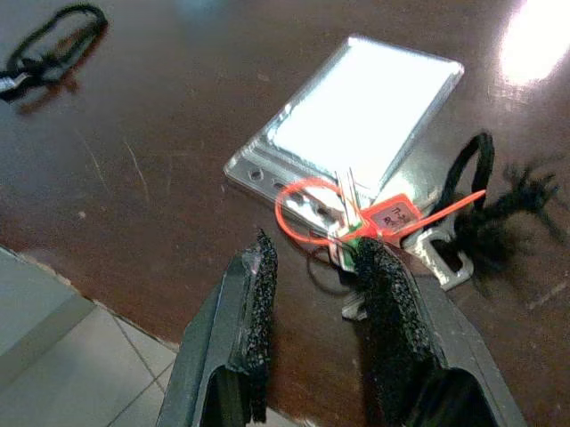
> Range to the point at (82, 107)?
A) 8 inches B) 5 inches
A
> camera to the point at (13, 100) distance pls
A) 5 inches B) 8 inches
B
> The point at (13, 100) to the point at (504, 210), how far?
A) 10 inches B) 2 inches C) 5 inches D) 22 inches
A
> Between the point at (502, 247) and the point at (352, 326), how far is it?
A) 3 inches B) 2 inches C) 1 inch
B
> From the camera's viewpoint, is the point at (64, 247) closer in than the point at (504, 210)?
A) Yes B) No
B
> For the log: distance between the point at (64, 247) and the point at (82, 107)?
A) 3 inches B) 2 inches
A
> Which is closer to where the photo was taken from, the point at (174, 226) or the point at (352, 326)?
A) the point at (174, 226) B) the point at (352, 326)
B
